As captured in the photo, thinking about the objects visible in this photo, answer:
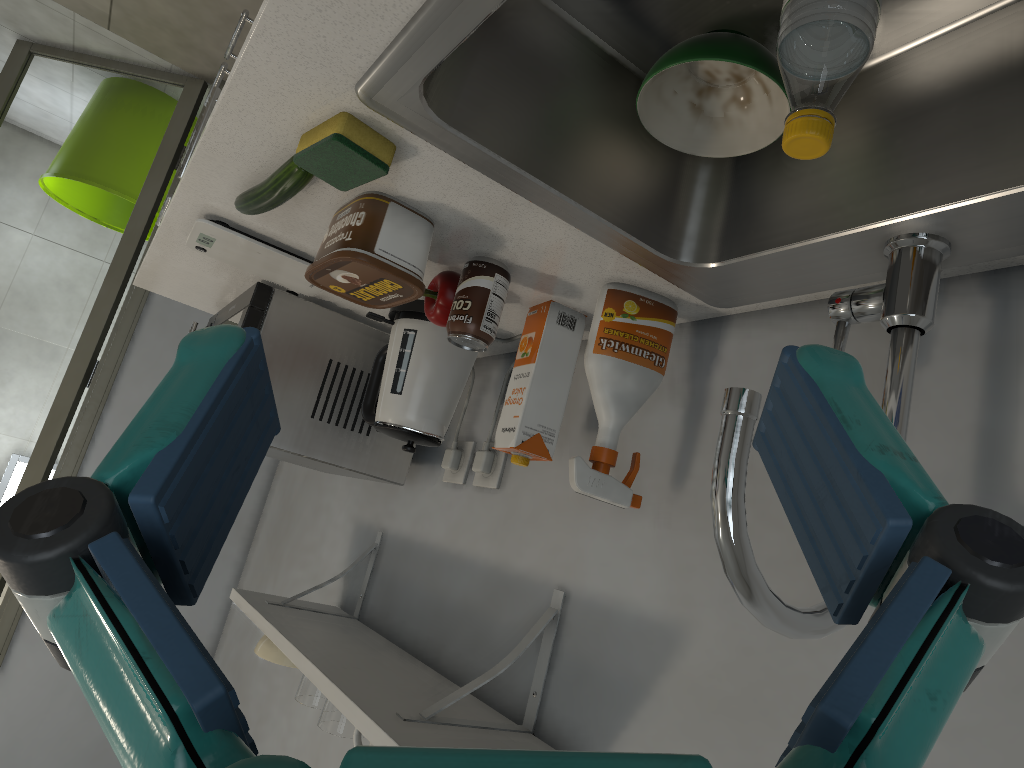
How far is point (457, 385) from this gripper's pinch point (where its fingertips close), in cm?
103.6

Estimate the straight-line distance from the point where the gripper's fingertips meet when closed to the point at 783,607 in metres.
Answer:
0.425

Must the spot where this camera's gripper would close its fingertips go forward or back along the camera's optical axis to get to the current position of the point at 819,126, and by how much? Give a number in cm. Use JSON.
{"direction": "forward", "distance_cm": 31.8}

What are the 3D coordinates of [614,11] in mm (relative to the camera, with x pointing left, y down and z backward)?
(-100, -365, -680)

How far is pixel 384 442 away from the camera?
4.437ft

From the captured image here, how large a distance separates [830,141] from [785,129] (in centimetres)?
3.0

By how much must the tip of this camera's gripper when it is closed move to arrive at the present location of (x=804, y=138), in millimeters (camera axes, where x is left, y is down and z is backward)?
(-192, -163, -323)

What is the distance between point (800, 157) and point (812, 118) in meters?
0.030

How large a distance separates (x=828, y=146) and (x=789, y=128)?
2.8 cm

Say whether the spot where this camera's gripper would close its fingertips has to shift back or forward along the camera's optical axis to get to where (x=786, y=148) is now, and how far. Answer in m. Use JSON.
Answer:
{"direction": "forward", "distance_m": 0.337}

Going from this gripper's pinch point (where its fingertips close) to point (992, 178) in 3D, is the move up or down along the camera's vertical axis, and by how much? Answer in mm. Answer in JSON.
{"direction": "up", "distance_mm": 160}

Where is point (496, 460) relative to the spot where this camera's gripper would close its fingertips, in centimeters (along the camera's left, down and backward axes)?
(2.9, 13.4, -108.6)

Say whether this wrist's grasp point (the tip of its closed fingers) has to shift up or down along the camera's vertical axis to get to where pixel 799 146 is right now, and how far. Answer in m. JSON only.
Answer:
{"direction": "up", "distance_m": 0.160}

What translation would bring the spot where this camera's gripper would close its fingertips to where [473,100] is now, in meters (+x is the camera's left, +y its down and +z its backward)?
(0.038, -0.265, -0.514)

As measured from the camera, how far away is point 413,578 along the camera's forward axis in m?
1.347

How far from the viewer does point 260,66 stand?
0.621m

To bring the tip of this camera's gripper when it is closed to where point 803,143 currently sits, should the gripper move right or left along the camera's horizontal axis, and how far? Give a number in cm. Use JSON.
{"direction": "right", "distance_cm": 19.3}

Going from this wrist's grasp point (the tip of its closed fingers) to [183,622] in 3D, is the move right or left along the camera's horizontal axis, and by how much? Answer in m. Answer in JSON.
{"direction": "left", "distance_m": 0.040}

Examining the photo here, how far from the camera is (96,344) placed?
7.133 feet

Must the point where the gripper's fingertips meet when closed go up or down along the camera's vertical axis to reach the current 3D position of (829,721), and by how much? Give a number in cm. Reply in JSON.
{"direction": "down", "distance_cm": 3.5}
